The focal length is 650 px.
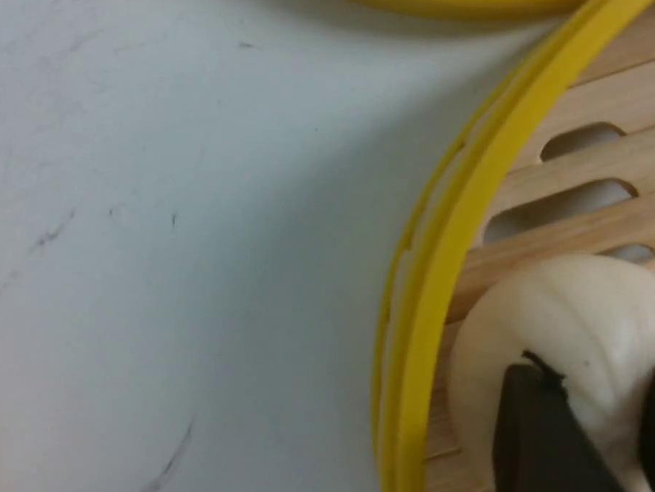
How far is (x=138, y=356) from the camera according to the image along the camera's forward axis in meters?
0.176

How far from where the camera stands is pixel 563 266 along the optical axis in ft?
0.387

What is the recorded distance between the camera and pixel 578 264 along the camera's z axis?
4.66 inches

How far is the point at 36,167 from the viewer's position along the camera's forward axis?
177 millimetres

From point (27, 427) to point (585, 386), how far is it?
144mm

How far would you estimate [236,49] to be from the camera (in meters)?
0.175

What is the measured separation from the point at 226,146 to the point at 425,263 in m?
0.081

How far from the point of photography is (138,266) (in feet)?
0.577

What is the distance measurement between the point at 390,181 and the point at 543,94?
6.6 cm

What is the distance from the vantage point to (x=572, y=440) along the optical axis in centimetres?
9.1

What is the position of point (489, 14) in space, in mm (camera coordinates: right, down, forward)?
(42, -60, 170)

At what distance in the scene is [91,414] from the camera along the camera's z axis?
176mm

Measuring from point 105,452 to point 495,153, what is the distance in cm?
13.0

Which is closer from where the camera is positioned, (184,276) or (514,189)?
(514,189)

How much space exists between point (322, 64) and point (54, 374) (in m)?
0.109

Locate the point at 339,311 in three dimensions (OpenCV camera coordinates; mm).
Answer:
(3, 17, 174)

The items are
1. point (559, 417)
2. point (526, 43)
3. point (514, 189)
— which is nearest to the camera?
point (559, 417)

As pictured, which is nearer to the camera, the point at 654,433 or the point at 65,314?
the point at 654,433

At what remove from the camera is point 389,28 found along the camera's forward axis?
0.568 ft

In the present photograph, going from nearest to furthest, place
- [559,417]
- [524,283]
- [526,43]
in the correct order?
1. [559,417]
2. [524,283]
3. [526,43]

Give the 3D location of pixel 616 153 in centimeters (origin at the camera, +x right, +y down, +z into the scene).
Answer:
(6.1, -1.9, 13.7)

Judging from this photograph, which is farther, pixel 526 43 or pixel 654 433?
pixel 526 43
